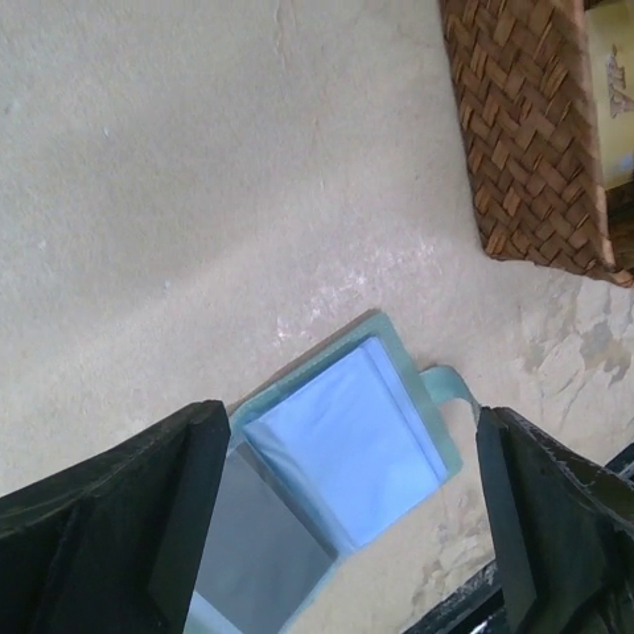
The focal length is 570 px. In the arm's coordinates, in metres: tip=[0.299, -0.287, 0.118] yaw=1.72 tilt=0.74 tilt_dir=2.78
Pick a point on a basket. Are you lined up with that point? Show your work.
Basket: at (530, 60)
Where the gripper would land, going straight down: (260, 329)
Offset right in the picture ≈ 0.084 m
Offset up in the picture ≈ 0.104 m
Picture right, in the arm's axes = (cos(yaw), sin(yaw)) = (cos(1.72), sin(1.72)) = (-0.149, 0.989)
Picture up, in the arm's axes = (-sin(yaw), cos(yaw)) = (-0.989, -0.149)
Move = offset right × picture right + offset up × picture up = 0.084 × (-0.149, 0.989) + 0.104 × (-0.989, -0.149) = (-0.115, 0.068) m
New position = tip + move = (0.299, -0.287) + (-0.115, 0.068) = (0.184, -0.219) m
Length of the move = √((-0.115)² + 0.068²) = 0.134 m
Lined up (within 0.02 m)? 0.134 ≥ 0.02, so no
